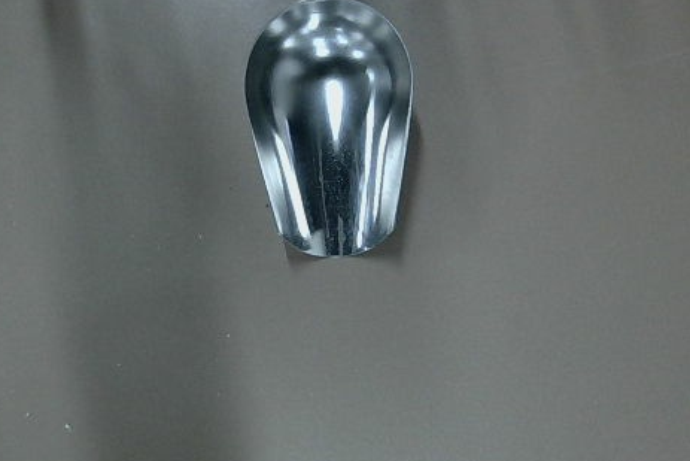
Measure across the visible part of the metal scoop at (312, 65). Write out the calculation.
Real size ≈ 9.3 cm
Edges: (248, 65), (410, 65)
Size in the image = 410 - 248 = 162 px
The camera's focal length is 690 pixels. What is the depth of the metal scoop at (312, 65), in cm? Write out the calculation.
Distance = focal length × real size / size in the image = 690 × 9.3 / 162 = 39.6 cm
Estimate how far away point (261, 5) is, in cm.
44.4
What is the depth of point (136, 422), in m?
0.421
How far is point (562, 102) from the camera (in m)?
0.420
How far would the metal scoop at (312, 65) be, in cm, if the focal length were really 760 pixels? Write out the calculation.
Distance = focal length × real size / size in the image = 760 × 9.3 / 162 = 43.6 cm
